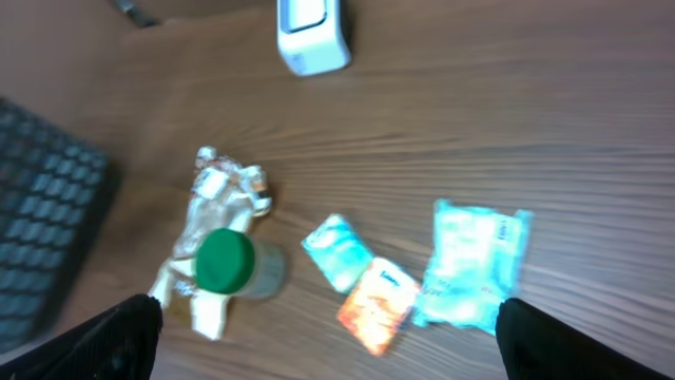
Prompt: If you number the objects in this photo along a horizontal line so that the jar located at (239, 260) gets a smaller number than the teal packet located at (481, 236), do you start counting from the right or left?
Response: left

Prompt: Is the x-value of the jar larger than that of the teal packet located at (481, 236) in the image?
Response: no

